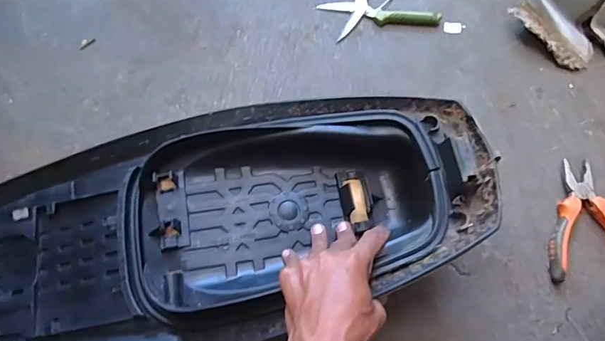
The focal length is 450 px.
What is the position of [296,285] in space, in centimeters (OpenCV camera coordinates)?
(-0.6, 10.6, 41.6)

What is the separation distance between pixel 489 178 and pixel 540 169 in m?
0.202

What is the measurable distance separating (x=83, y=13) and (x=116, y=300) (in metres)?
0.451

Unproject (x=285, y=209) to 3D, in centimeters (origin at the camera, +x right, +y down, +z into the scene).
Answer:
(-2.1, 4.5, 52.4)

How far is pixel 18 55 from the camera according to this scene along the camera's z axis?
680mm

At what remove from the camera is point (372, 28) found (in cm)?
67.1

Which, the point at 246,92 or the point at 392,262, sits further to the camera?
the point at 246,92

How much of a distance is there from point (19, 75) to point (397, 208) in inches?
23.31

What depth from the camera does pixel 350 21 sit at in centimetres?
67.2

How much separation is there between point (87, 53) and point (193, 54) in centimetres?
16.6

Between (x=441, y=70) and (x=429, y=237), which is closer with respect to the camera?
(x=429, y=237)

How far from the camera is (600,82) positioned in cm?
64.2

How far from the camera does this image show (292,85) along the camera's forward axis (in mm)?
658

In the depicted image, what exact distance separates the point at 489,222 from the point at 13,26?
0.736 meters

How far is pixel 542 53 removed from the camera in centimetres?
64.4

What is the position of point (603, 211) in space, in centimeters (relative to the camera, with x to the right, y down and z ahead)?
(37.9, 5.1, 57.2)

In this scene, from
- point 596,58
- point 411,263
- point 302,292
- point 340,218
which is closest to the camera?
point 302,292

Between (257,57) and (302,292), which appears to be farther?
(257,57)

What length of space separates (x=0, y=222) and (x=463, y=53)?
67.0cm

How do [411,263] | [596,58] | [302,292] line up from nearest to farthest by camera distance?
[302,292] < [411,263] < [596,58]

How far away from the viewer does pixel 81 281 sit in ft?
1.762

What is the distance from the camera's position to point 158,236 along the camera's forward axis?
50.4cm

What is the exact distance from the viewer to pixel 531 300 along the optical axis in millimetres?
561
